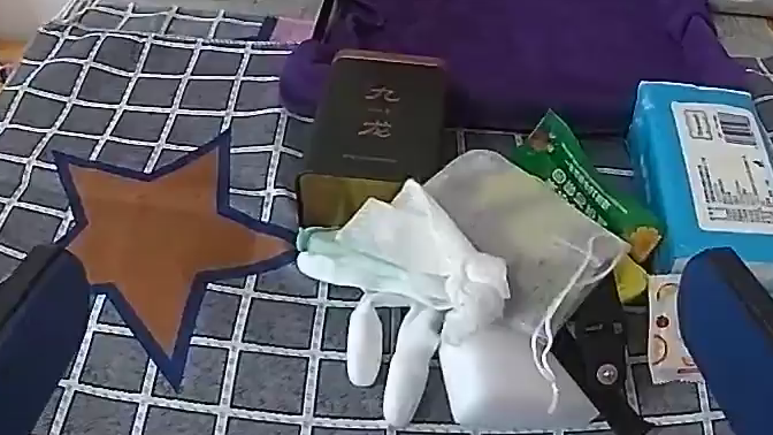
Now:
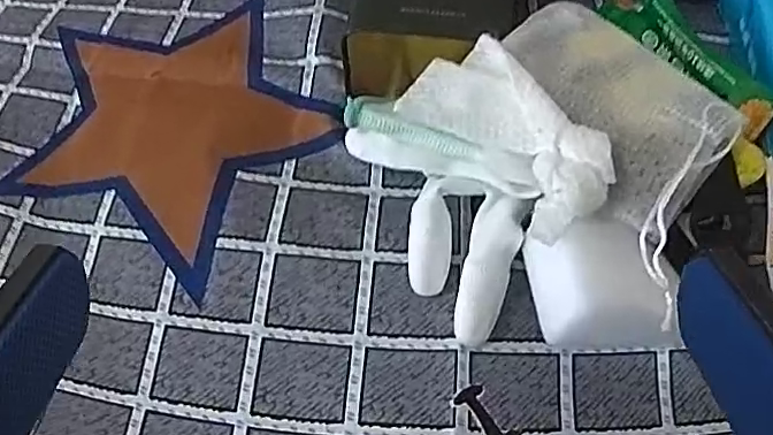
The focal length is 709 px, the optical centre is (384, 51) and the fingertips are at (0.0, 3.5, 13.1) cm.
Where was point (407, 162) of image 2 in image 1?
[347, 280]
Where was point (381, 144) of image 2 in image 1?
[326, 265]
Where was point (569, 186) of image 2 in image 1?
[472, 302]
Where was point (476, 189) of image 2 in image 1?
[403, 302]
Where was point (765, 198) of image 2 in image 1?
[646, 308]
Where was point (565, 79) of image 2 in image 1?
[473, 216]
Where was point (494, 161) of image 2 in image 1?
[416, 281]
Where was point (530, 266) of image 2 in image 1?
[444, 364]
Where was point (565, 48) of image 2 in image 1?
[476, 190]
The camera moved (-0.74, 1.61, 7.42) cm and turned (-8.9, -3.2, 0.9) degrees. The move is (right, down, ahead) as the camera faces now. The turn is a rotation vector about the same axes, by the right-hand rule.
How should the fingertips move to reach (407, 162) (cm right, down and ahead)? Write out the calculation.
Same point in image 1: (347, 280)
Lens distortion: too large to triangulate
Depth by eye ~ 29.5 cm
Right of the camera = (x - centre x) * depth / focal length = (407 - 384) * 29.5 / 709 = 1.0 cm
Down from the camera = (y - centre y) * depth / focal length = (162 - 51) * 29.5 / 709 = 4.6 cm
From the fingertips = (right, down, depth) - fingertips = (1.0, 4.6, 29.5) - (0.0, 3.5, 13.1) = (1.0, 1.1, 16.4) cm
If I closed now, would that point be between the fingertips? no
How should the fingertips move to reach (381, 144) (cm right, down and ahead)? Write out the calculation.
Same point in image 1: (326, 265)
Lens distortion: too large to triangulate
Depth by eye ~ 29.9 cm
Right of the camera = (x - centre x) * depth / focal length = (381 - 384) * 29.9 / 709 = -0.1 cm
Down from the camera = (y - centre y) * depth / focal length = (144 - 51) * 29.9 / 709 = 3.9 cm
From the fingertips = (right, down, depth) - fingertips = (-0.1, 3.9, 29.9) - (0.0, 3.5, 13.1) = (-0.1, 0.4, 16.8) cm
If I closed now, would that point be between the fingertips? no
